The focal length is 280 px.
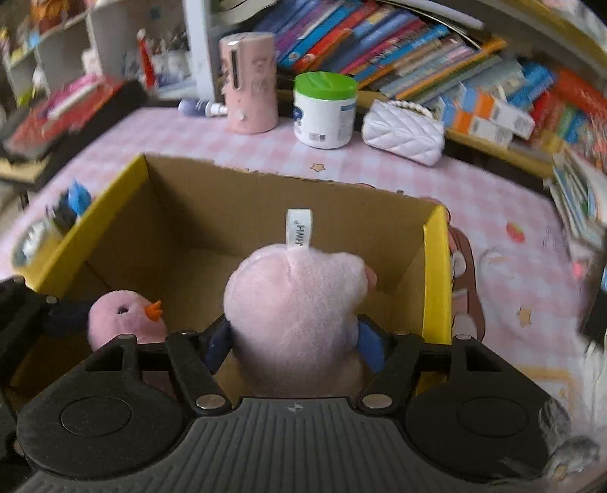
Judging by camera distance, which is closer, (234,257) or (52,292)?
(52,292)

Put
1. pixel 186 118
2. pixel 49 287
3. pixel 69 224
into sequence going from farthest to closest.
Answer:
1. pixel 186 118
2. pixel 69 224
3. pixel 49 287

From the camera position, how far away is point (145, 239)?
23.7cm

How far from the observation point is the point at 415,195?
355mm

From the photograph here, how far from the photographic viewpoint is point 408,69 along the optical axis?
40.7cm

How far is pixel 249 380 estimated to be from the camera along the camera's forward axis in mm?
117

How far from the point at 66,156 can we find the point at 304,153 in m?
0.483

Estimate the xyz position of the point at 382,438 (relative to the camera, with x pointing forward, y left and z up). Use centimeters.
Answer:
(4.5, -1.8, -3.7)

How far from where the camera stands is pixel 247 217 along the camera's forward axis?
0.232 metres

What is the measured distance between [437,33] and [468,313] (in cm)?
45.0

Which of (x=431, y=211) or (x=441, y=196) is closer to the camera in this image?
(x=431, y=211)

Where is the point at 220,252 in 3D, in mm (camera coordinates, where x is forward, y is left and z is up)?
(285, 74, -1)

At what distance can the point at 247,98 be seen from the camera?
1.278 feet

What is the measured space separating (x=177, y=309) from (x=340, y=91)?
1.113ft

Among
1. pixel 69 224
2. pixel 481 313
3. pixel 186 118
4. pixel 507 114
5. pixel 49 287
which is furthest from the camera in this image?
pixel 186 118

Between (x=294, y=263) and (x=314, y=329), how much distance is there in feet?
0.092

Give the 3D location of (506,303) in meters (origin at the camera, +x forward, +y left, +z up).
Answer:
(0.253, -0.244, -0.059)

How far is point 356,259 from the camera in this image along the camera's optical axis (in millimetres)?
129

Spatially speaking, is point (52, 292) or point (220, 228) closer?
point (52, 292)

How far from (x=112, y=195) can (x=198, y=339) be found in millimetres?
158

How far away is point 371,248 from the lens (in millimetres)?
212

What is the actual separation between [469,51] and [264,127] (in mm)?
398

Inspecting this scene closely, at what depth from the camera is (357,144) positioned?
0.423m
